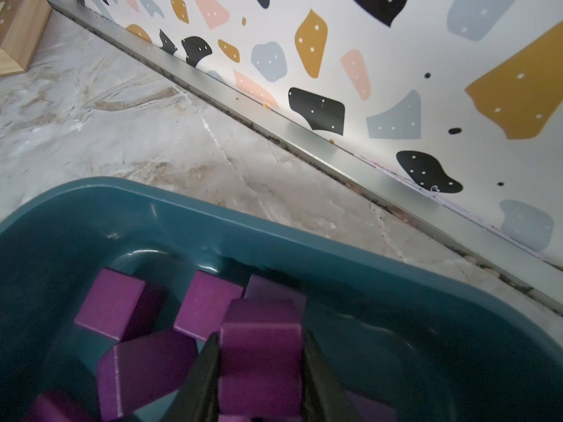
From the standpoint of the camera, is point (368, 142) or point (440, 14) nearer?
point (440, 14)

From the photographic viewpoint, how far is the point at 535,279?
18.1 cm

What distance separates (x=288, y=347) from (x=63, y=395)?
0.138m

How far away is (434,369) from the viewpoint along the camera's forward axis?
134 millimetres

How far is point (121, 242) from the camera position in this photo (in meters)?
0.148

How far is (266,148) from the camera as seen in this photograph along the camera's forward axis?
0.650 feet

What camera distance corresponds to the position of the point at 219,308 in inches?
4.73

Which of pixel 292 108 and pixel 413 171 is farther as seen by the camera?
pixel 292 108

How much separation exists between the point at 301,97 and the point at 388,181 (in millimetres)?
101

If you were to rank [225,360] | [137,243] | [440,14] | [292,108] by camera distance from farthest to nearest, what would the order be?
1. [292,108]
2. [137,243]
3. [440,14]
4. [225,360]

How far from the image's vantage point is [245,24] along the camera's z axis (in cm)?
19.1

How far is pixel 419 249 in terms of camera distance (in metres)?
0.167

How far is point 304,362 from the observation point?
8.1 cm

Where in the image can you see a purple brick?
(259,318)

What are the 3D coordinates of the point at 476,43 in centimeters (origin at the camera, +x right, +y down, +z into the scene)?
(9.5, -7.7, 12.5)

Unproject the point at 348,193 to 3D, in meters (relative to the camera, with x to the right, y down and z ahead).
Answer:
(0.049, -0.012, 0.183)

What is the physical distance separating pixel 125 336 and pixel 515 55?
0.754 ft

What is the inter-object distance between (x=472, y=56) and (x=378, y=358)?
0.156 meters
